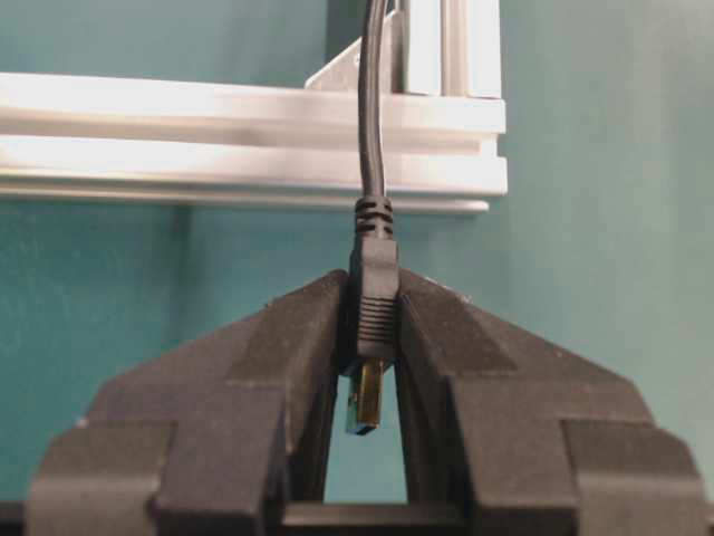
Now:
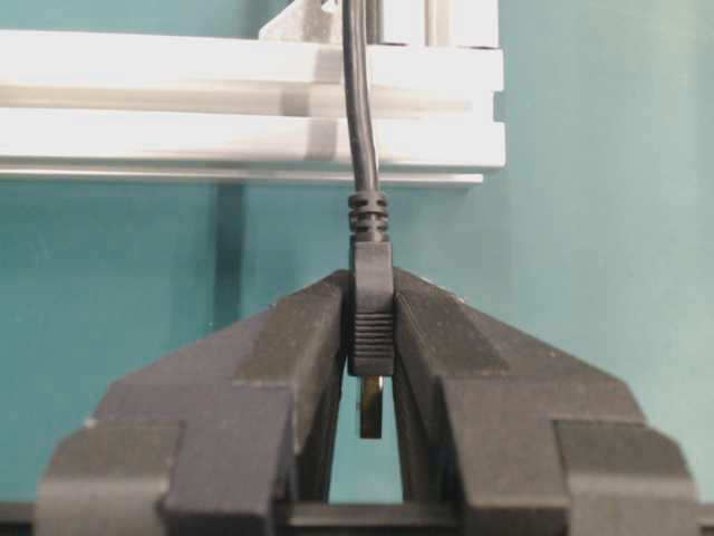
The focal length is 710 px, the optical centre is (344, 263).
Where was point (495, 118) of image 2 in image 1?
[499, 154]
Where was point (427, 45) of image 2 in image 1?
[442, 95]
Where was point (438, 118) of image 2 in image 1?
[450, 155]
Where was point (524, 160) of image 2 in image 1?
[523, 193]
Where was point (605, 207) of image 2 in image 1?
[592, 235]
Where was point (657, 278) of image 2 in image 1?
[638, 297]
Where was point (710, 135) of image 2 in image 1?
[682, 176]
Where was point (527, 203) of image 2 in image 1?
[525, 230]
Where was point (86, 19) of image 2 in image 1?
[159, 69]
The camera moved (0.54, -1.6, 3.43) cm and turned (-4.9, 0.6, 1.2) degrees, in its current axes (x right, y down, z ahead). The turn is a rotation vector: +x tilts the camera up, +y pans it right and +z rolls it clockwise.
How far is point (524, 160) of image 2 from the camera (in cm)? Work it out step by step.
Same point in image 1: (523, 193)
Lens distortion: small
Without the rotation = (523, 193) rotated by (4.9, -0.6, -1.2) degrees = (515, 128)
Disparity in y = 128 - 160 = -32 px
Pixels from centre = 128 - 263 = -135 px
Depth = (focal length * move down - pixels from centre * move ahead) / disparity = (710 * (-1.6) - (-135) * 3.43) / (-32) = (-1136 - (-463.05)) / (-32) = -672.95 / (-32) = 21.0 cm
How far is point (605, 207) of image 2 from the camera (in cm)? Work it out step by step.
Same point in image 1: (592, 235)
Lens distortion: small
Without the rotation = (592, 235) rotated by (4.9, -0.6, -1.2) degrees = (584, 169)
Disparity in y = 169 - 207 = -38 px
Pixels from centre = 169 - 263 = -94 px
Depth = (focal length * move down - pixels from centre * move ahead) / disparity = (710 * (-1.6) - (-94) * 3.43) / (-38) = (-1136 - (-322.42)) / (-38) = -813.58 / (-38) = 21.4 cm
